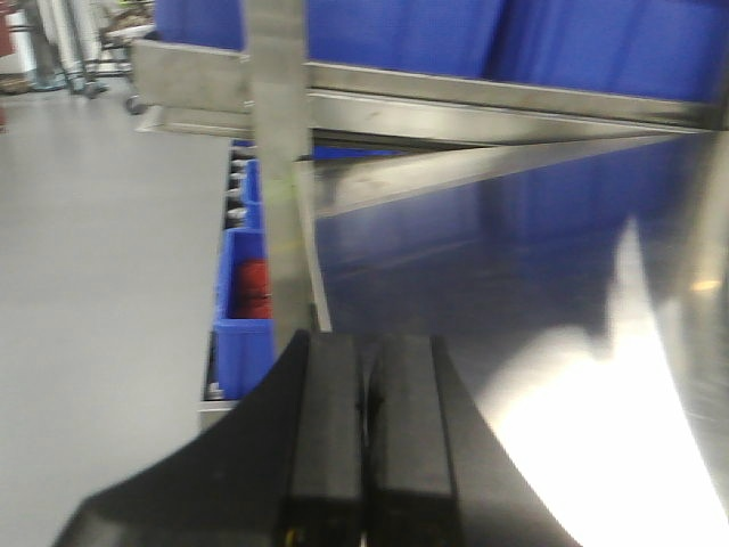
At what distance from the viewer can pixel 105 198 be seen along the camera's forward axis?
234.3cm

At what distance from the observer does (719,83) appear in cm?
76.6

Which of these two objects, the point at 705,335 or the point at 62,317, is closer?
the point at 705,335

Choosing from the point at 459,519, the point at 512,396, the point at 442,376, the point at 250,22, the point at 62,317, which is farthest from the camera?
the point at 62,317

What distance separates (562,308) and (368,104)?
1.173ft

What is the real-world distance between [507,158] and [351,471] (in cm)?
63.4

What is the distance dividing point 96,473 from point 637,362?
110.8 cm

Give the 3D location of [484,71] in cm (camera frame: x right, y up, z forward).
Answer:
(18.8, 24.8, 78.6)

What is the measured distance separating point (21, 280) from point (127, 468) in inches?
35.56

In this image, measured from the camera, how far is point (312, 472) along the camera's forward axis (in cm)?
7.5

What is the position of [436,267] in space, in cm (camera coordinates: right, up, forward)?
(6.6, -1.3, 42.6)

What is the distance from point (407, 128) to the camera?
66.9 centimetres

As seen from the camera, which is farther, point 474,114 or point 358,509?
point 474,114

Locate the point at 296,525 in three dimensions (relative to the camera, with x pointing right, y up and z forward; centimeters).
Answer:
(-0.7, -3.5, 7.1)

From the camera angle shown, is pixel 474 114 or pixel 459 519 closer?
pixel 459 519

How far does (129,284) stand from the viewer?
174.0 centimetres

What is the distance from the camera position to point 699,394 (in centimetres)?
31.3

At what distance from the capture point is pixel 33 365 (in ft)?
4.58

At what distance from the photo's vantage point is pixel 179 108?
659mm

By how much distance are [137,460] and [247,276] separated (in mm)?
520

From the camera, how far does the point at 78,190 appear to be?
242.3 cm

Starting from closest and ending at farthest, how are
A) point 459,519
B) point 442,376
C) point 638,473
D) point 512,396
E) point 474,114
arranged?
1. point 459,519
2. point 442,376
3. point 638,473
4. point 512,396
5. point 474,114

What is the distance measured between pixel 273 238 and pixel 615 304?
39.7cm
